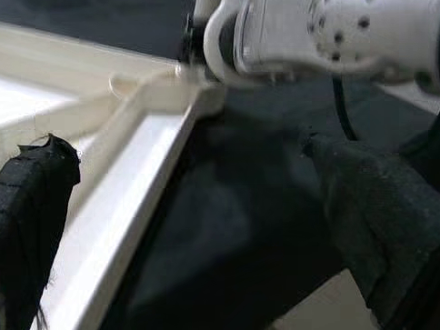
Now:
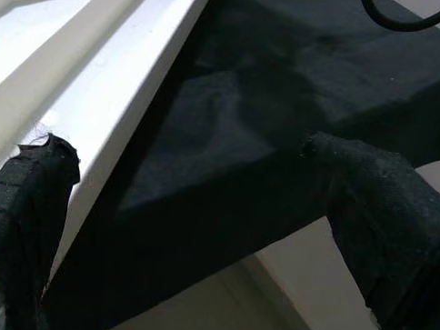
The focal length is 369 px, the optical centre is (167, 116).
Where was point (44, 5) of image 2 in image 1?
hidden
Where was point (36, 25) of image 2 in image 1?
hidden
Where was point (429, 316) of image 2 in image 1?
on the gripper
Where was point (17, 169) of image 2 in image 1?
on the gripper
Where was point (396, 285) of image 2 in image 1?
on the gripper
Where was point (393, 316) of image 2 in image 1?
on the gripper
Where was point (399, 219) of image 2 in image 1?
on the gripper
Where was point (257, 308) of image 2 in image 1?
out of view
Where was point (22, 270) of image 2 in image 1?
on the gripper
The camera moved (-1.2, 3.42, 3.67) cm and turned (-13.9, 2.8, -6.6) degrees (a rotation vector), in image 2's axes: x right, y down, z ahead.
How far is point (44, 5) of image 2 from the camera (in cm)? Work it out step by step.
Match in image 1: hidden, so can't triangulate
Depth ≈ 23.2 cm
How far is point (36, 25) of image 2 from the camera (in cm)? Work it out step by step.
Match in image 1: hidden, so can't triangulate
Depth ≈ 21.9 cm
